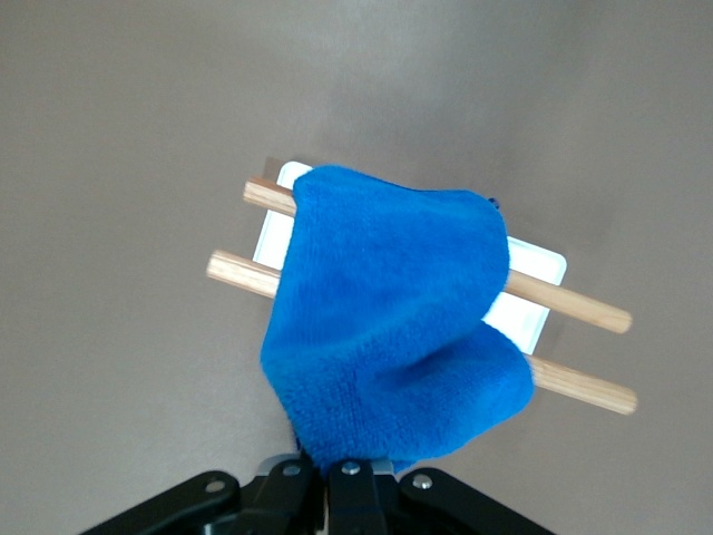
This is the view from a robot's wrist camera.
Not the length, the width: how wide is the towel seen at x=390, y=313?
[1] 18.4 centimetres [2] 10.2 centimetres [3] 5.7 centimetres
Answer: 2
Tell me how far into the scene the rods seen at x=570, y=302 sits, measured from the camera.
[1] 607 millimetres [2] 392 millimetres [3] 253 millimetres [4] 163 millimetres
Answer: 3
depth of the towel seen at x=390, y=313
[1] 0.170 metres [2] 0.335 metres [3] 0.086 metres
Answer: 1
